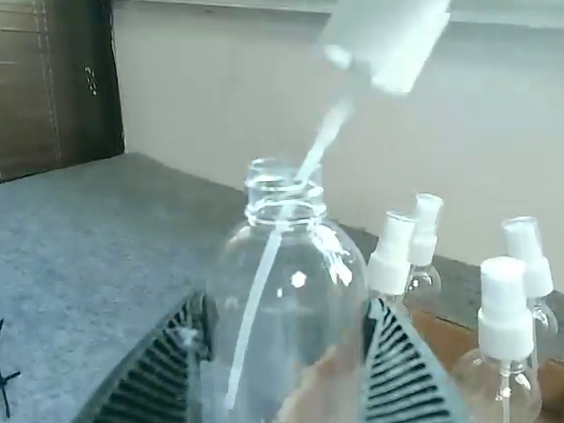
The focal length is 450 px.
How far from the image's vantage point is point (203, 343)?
0.106m

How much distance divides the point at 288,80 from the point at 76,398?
0.393m

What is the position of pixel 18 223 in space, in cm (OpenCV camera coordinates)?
(-29.5, 1.4, 51.6)

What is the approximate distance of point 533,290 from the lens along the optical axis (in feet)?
0.754

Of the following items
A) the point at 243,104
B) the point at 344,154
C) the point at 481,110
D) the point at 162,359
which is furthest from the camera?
the point at 243,104

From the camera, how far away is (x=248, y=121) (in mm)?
589

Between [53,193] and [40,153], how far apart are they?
0.373 ft

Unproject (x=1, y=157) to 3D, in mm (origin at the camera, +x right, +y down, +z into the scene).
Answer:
(-386, -75, 638)

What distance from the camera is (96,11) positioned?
667 millimetres

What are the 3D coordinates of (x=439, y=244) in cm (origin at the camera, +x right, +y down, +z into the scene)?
(17.2, 3.6, 47.9)

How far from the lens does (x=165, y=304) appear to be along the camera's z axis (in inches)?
15.28

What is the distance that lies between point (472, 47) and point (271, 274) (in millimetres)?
388

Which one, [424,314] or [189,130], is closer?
[424,314]

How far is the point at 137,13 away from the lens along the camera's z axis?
25.72 inches

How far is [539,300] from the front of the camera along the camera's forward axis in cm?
23.6

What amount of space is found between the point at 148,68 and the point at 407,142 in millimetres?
411

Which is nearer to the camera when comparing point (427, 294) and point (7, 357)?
point (427, 294)

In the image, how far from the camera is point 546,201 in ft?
1.334

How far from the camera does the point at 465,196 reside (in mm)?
450

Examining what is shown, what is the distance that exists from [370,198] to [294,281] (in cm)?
42.1

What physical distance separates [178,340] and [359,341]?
1.77 inches

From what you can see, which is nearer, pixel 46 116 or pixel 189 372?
pixel 189 372

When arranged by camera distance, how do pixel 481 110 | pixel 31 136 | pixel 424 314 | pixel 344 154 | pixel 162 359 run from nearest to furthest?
pixel 162 359 → pixel 424 314 → pixel 481 110 → pixel 344 154 → pixel 31 136
